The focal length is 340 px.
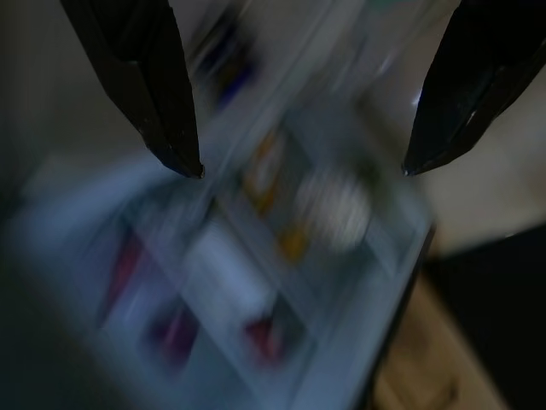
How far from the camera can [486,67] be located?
6.9 centimetres

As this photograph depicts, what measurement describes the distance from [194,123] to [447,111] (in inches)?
2.76

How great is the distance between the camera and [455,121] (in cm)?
8.1

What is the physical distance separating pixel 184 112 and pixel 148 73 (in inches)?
0.87

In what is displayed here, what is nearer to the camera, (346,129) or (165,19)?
(165,19)

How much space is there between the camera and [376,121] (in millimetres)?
868

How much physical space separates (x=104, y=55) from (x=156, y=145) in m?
0.023

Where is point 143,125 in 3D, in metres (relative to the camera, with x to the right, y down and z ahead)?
(-0.030, -0.020, 0.078)

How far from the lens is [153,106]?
0.074 meters

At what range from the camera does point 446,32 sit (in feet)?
0.281

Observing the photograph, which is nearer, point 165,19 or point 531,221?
point 165,19

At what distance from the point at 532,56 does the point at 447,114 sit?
21 mm

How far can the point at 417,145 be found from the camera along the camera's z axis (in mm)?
101

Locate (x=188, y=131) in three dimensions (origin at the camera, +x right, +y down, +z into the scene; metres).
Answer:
(-0.024, -0.023, 0.095)

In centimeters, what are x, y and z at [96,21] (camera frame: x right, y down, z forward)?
(-3.2, -3.4, 6.1)

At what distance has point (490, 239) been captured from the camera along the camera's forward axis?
855mm

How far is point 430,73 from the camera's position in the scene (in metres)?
0.093

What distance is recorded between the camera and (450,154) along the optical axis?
9.0cm

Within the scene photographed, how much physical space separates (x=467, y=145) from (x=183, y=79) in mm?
77
